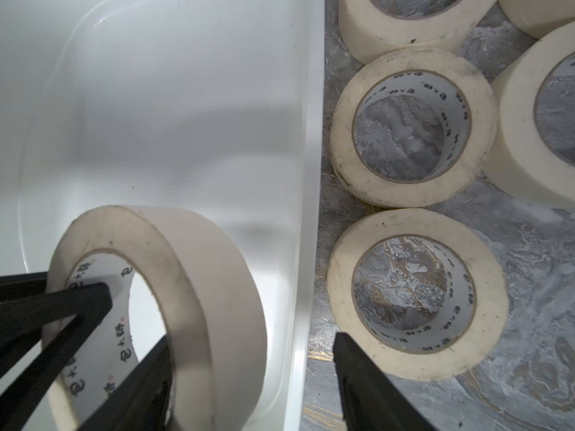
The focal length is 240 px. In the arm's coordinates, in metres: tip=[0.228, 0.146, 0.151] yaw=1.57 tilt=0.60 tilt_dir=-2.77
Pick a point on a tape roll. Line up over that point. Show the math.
Tape roll: pixel (428, 74)
Where the gripper would land: (259, 348)
Offset right in the image ≈ 0.106 m
Offset up in the image ≈ 0.157 m
Image right, in the arm's axes = (cos(yaw), sin(yaw)) = (cos(1.57), sin(1.57)) = (0.001, 1.000)
Image up, in the arm's axes = (-sin(yaw), cos(yaw)) = (-1.000, 0.001)
Move = offset right × image right + offset up × image up = 0.106 × (0.001, 1.000) + 0.157 × (-1.000, 0.001) = (-0.157, 0.106) m
New position = tip + move = (0.228, 0.146) + (-0.157, 0.106) = (0.071, 0.252) m
Length of the move = √((-0.157)² + 0.106²) = 0.189 m
Lined up before moving (within 0.02 m)? 0.189 ≥ 0.02, so no
